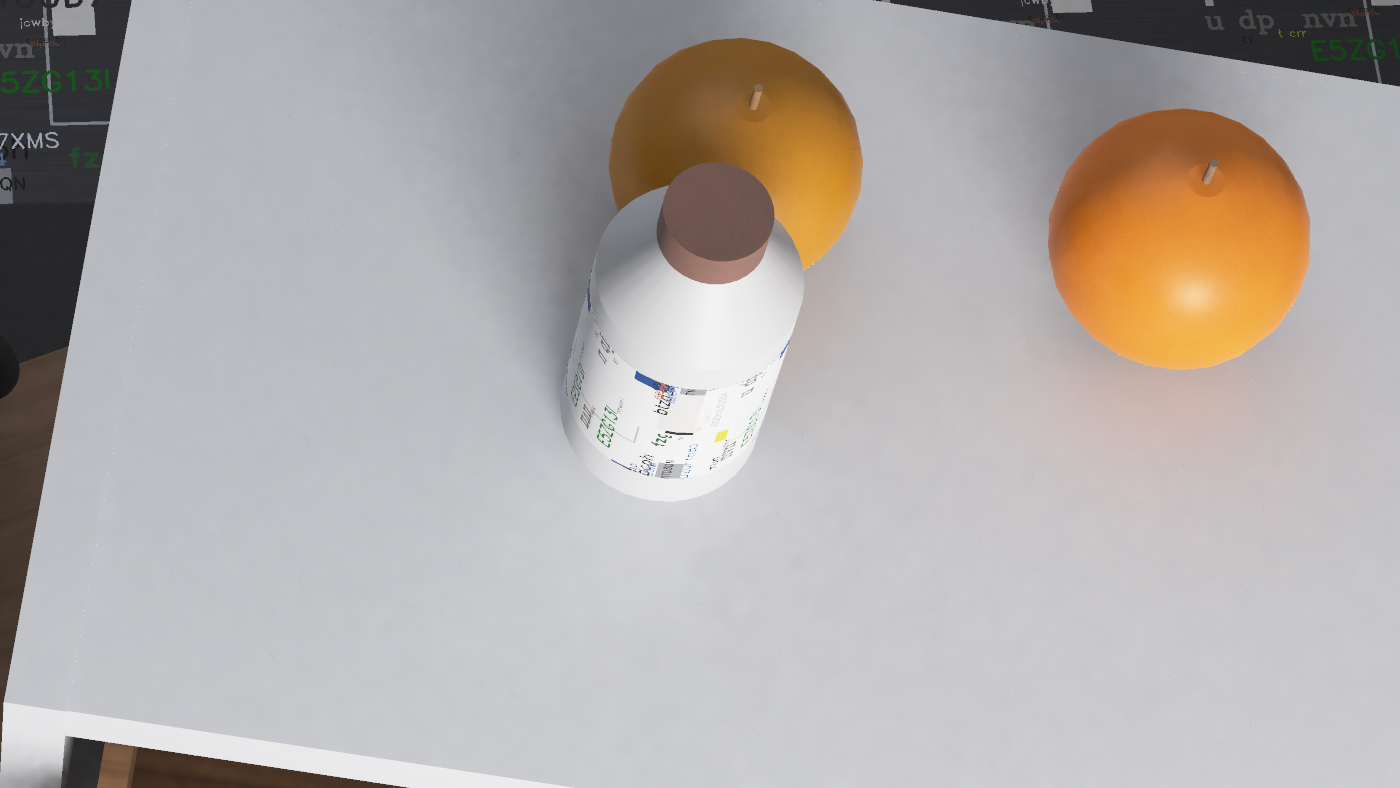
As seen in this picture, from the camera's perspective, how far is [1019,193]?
60.25 inches

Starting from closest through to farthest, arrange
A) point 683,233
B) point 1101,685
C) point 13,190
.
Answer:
1. point 683,233
2. point 1101,685
3. point 13,190

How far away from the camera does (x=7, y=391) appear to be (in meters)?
1.928

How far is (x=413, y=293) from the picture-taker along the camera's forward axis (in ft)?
4.879

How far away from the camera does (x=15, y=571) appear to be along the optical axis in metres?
1.940

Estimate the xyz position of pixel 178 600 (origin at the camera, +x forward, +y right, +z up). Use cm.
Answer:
(143.4, -14.4, -5.7)

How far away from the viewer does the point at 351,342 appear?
58.16 inches

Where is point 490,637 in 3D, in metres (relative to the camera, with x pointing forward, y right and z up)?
(1.442, -0.058, -0.068)

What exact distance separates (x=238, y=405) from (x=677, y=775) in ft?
0.537

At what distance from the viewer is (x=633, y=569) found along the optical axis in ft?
4.782

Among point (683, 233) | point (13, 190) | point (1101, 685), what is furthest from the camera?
point (13, 190)

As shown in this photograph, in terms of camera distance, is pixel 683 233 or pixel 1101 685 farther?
pixel 1101 685

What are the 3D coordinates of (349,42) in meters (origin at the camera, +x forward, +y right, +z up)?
(1.522, -0.103, 0.103)

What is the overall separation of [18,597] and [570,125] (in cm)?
49.4

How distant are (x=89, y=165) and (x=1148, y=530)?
4.642 feet

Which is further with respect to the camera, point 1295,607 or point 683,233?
point 1295,607

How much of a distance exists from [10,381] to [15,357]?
0.012 metres

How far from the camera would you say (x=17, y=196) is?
2799mm

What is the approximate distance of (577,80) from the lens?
1527 mm

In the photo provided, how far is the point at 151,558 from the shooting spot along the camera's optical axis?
4.719ft

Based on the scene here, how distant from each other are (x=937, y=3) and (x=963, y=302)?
1440 mm

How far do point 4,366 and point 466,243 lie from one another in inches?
17.94
